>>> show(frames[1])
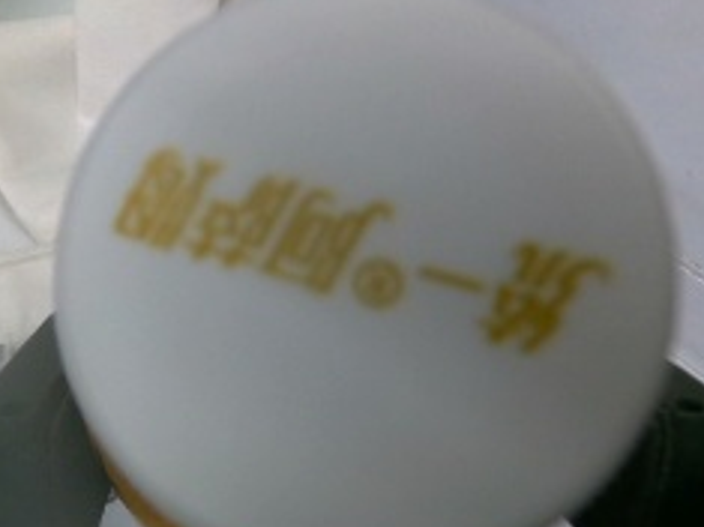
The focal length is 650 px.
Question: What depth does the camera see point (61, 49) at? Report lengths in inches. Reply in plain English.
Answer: In camera coordinates, point (61, 49) has a depth of 9.6 in.

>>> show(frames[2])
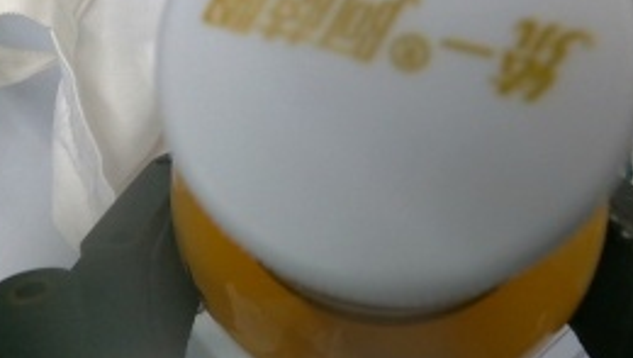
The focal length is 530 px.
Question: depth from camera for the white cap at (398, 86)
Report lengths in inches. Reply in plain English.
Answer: The white cap at (398, 86) appears at a camera distance of 1.7 in.

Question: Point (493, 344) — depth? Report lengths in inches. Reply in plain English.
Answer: The distance from the camera to point (493, 344) comes out to 2.7 in.

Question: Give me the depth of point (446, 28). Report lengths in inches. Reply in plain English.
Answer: Point (446, 28) lies at roughly 1.7 in from the camera.

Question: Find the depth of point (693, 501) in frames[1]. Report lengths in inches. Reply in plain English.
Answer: Point (693, 501) in frames[1] has a depth from the camera of 3.0 in.

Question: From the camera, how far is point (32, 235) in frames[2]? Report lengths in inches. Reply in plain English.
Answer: Point (32, 235) in frames[2] lies at roughly 12.8 in from the camera.

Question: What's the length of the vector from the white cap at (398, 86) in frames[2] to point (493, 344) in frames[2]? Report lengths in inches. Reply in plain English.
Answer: The 3D distance between the white cap at (398, 86) in frames[2] and point (493, 344) in frames[2] comes to 1.6 in.

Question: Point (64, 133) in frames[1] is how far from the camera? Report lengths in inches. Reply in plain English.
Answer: The camera sees point (64, 133) in frames[1] at a depth of 9.6 in.

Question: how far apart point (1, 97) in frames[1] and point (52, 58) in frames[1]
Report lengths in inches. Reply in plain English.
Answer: As the crow flies, point (1, 97) in frames[1] to point (52, 58) in frames[1] is 1.0 in.

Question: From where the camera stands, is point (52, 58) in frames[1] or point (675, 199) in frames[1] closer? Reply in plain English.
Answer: Of point (52, 58) in frames[1] and point (675, 199) in frames[1], the one in front from the camera's view is point (52, 58) in frames[1].

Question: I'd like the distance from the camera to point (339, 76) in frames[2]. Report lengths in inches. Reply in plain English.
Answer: Measured from the camera, point (339, 76) in frames[2] is 1.7 in away.

